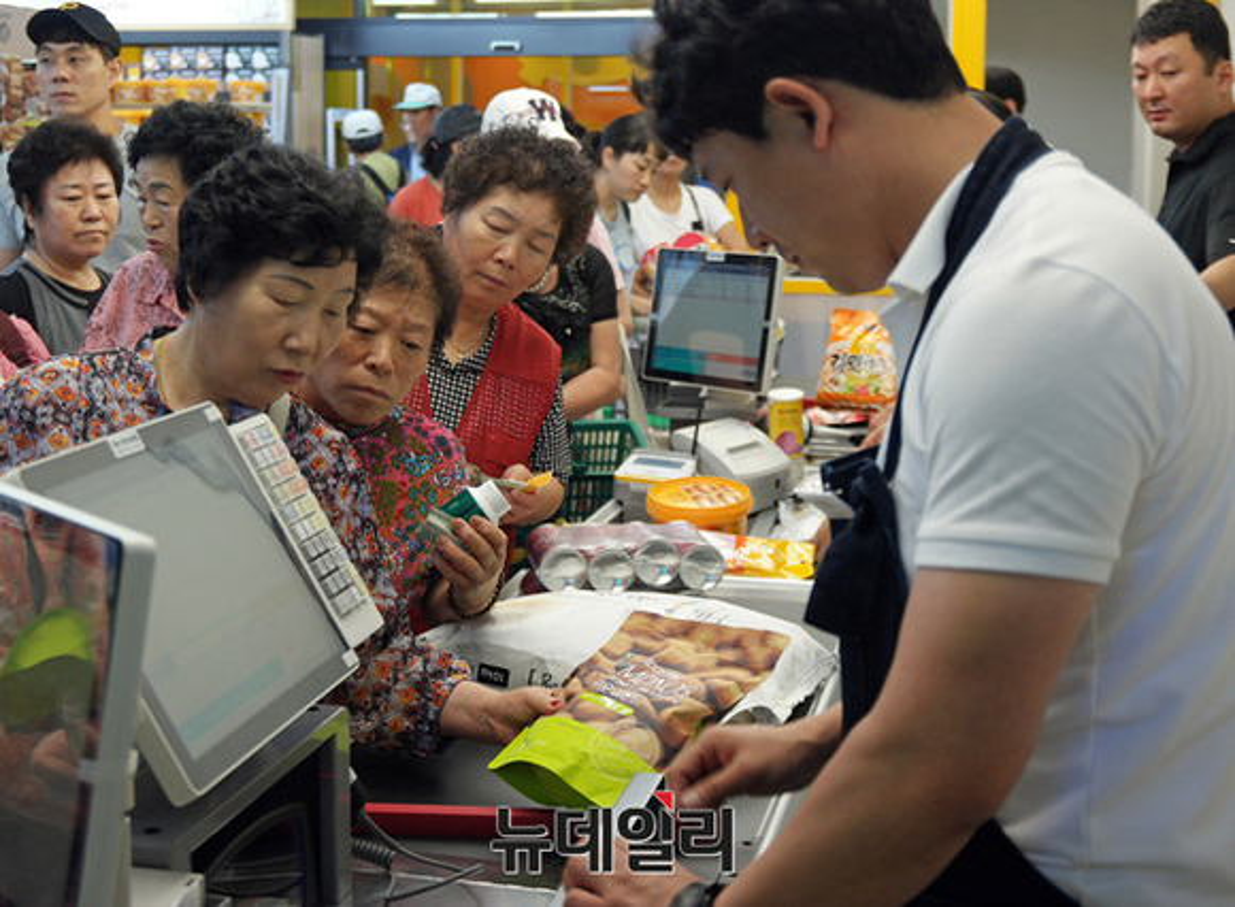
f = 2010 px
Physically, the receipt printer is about 0.2m in length.
